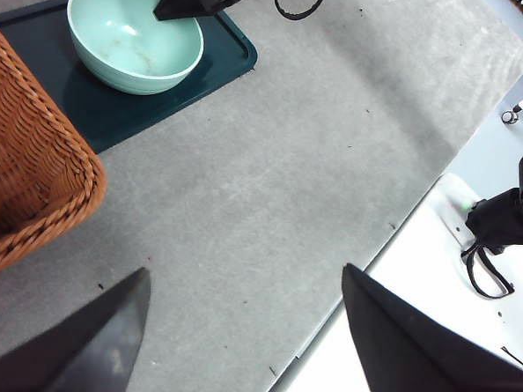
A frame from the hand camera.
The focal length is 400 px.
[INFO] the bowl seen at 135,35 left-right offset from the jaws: left 12.1 cm
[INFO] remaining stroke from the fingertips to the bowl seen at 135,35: 34.8 cm
